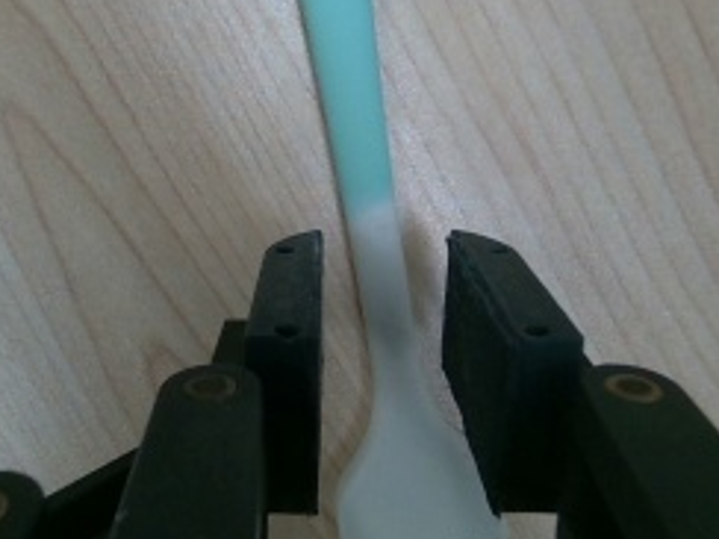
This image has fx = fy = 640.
Estimate how far from the lens the silicone brush at (358,142) is. [cm] Reply in plain English.

The estimated depth of the silicone brush at (358,142) from the camera is 11.5 centimeters.

Estimate how far from the lens the spot at pixel (425,443) is. [cm] Reply in plain English.

The estimated depth of the spot at pixel (425,443) from the camera is 12.7 centimeters.

Estimate how far from the lens the spot at pixel (257,175) is. [cm] Reply in plain English.

The estimated depth of the spot at pixel (257,175) from the camera is 11.6 centimeters.

Estimate how far from the lens the spot at pixel (352,113) is. [cm] Reply in plain English.

The estimated depth of the spot at pixel (352,113) from the camera is 11.4 centimeters.

Estimate how far from the lens the spot at pixel (334,375) is. [cm] Reply in plain English.

The estimated depth of the spot at pixel (334,375) from the camera is 12.4 centimeters.

